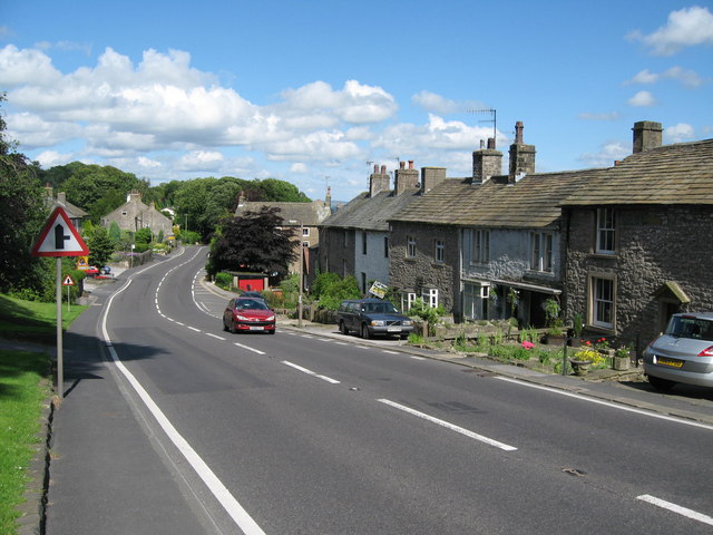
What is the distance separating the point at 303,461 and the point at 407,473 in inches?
53.5

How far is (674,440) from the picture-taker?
381 inches

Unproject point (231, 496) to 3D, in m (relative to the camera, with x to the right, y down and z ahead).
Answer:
(-1.33, 2.43, 7.30)

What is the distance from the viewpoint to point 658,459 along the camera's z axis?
28.5 ft

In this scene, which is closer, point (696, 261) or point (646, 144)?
point (696, 261)

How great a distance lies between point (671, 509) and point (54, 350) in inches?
691

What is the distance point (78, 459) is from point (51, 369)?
7482mm

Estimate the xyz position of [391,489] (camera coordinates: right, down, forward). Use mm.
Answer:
(380, 2406, 7445)

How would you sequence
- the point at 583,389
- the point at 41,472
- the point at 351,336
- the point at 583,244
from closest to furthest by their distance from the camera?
1. the point at 41,472
2. the point at 583,389
3. the point at 583,244
4. the point at 351,336

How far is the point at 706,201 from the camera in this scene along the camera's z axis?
20.9 m

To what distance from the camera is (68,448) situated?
29.8 ft

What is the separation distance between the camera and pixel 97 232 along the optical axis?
3147 inches

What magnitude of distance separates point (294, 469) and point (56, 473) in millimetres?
2758

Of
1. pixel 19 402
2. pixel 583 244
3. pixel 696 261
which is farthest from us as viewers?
pixel 583 244

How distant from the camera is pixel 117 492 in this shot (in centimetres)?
732

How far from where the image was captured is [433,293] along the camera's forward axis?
126ft

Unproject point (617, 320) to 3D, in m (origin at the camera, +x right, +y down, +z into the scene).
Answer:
(9.34, 1.89, 24.59)

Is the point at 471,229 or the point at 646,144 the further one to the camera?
the point at 471,229

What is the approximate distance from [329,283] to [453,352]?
106 feet

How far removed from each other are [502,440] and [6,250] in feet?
77.5

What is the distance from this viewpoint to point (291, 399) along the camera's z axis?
1285 cm

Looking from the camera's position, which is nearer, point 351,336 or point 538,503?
point 538,503

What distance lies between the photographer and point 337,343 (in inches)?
1022
